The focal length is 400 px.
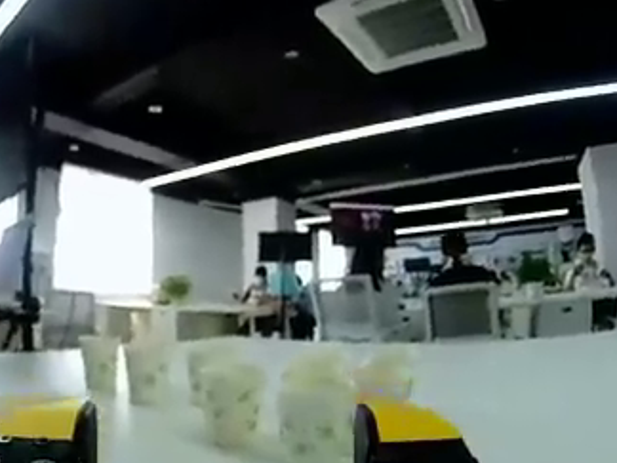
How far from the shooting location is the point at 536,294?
285.0cm

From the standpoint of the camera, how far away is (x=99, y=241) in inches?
207.00

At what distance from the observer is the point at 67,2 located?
2141 mm

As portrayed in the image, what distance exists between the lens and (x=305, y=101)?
12.743 feet

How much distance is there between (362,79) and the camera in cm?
345.2

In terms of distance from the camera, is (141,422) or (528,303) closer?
(141,422)

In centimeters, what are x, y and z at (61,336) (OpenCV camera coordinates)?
(-193.7, 87.3, 272.1)

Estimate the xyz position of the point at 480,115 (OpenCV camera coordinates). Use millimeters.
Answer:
(2014, -1270, 4173)

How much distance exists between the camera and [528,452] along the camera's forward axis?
303 millimetres

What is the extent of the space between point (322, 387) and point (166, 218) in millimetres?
6256

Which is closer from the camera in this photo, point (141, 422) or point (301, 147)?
point (141, 422)

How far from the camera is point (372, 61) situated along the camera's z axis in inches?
108.24

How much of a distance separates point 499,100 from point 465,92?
369 mm

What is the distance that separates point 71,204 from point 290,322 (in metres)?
3.439

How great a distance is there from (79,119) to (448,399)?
460.4 cm

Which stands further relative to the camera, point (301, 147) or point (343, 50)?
point (301, 147)

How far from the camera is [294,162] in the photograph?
5661 mm

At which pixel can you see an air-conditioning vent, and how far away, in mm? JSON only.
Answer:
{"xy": [406, 18], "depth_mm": 2223}
